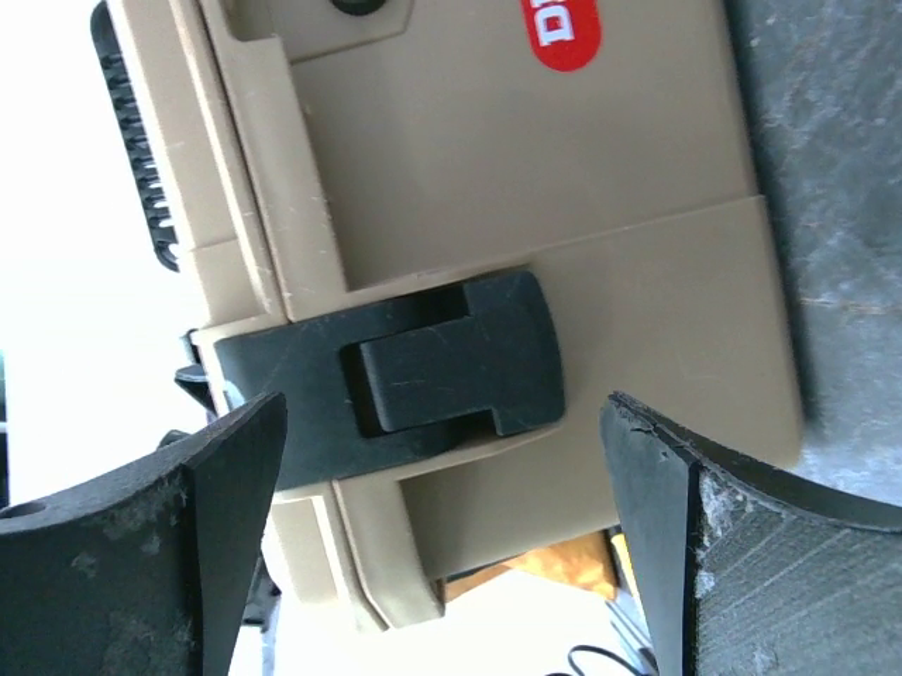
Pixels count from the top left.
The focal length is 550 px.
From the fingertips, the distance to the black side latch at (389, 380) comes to 25 millimetres.
